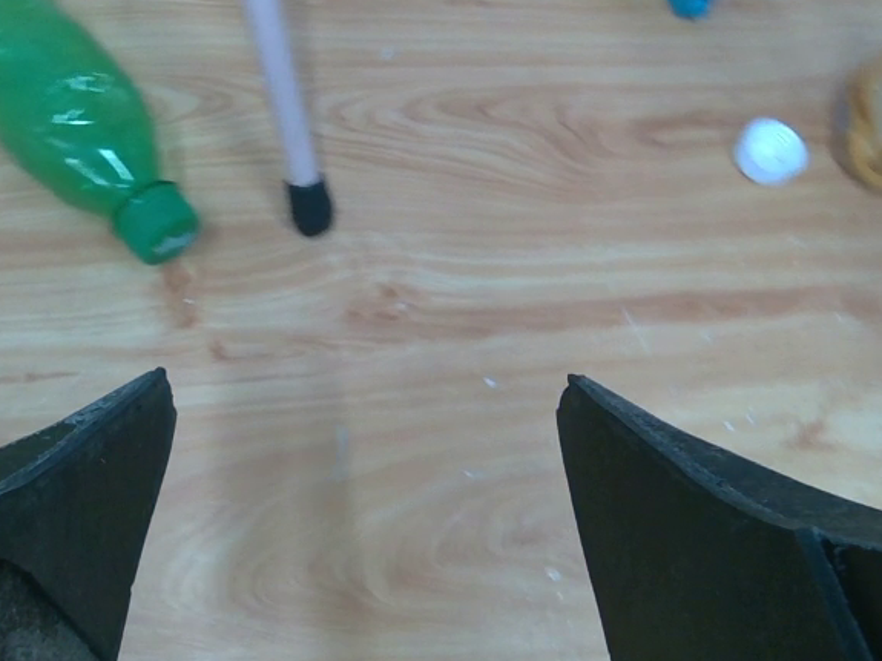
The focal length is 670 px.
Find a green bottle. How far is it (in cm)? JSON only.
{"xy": [32, 83], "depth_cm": 25.0}
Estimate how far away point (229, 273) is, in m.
0.292
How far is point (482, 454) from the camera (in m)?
0.275
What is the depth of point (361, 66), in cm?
33.2
